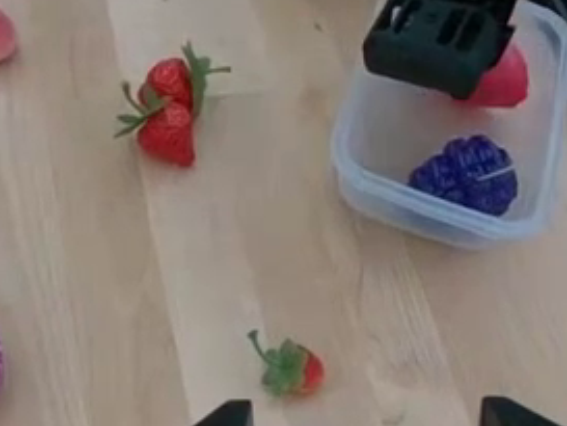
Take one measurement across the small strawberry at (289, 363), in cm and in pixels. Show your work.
Physical size: about 2.9 cm
Edge pixels: (262, 363), (320, 363)
Size in pixels = 320 - 262 = 58 px
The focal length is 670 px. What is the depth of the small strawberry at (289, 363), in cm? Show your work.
Depth = focal length * physical size / size in pixels = 670 * 2.9 / 58 = 33.5 cm
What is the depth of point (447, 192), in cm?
36.2
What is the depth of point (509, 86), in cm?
40.6
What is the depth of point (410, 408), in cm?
34.9
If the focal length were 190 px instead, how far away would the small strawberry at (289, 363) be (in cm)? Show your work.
Depth = focal length * physical size / size in pixels = 190 * 2.9 / 58 = 9.5 cm
